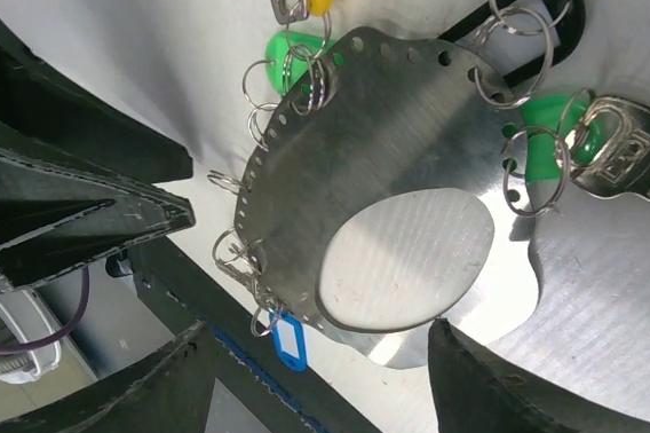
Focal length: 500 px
the small silver key at (633, 167) along-axis offset from the gripper tips:
15 millimeters
closest to fingertips between the blue tag at (286, 331) and the green tag at (541, 110):
The green tag
